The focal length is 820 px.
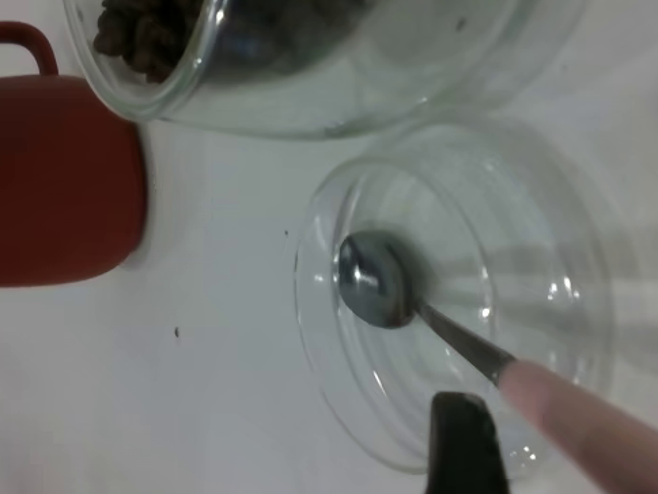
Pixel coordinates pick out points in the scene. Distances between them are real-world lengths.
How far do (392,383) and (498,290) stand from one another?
0.175ft

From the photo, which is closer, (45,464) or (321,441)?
(321,441)

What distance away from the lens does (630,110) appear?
0.539ft

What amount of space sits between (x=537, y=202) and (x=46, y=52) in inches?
10.93

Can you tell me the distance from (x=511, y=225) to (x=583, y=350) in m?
0.03

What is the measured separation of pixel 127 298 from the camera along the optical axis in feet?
1.32

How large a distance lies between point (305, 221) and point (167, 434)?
0.16m

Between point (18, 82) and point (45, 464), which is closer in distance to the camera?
point (18, 82)

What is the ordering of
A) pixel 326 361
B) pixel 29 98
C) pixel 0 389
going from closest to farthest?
pixel 326 361 → pixel 29 98 → pixel 0 389

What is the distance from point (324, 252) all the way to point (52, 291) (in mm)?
302

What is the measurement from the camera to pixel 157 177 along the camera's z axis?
0.36 m

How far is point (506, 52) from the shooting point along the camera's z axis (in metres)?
0.19

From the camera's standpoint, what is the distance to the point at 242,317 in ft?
1.01

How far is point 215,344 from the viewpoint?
33.1 cm

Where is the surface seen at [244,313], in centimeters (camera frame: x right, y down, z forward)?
(-3.2, 2.5, 30.8)

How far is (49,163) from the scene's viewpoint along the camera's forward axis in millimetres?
330

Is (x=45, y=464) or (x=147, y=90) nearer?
(x=147, y=90)

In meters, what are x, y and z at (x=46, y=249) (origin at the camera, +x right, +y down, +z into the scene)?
(-0.115, 0.001, 0.338)

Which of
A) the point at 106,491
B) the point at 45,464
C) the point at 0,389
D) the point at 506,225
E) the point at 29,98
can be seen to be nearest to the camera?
the point at 506,225

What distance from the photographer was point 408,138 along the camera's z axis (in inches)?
8.61

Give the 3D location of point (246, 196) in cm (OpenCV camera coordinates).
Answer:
(-2.9, -1.8, 29.4)

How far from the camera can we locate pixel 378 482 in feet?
0.82

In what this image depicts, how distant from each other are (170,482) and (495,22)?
27.8 cm
